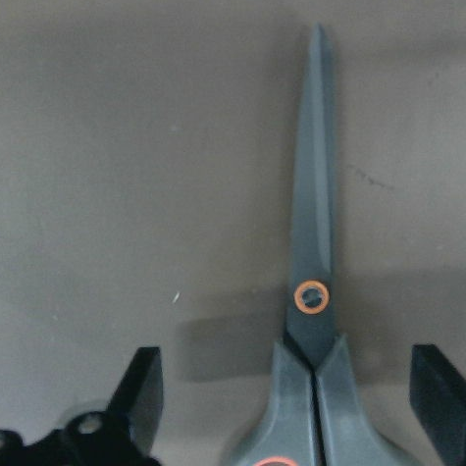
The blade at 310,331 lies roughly 31 millimetres from the fingertips.
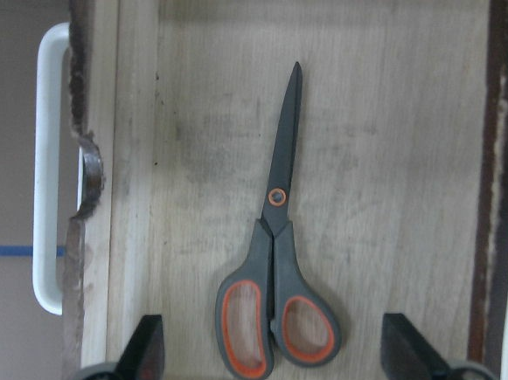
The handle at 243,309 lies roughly 91 millimetres from the fingertips.
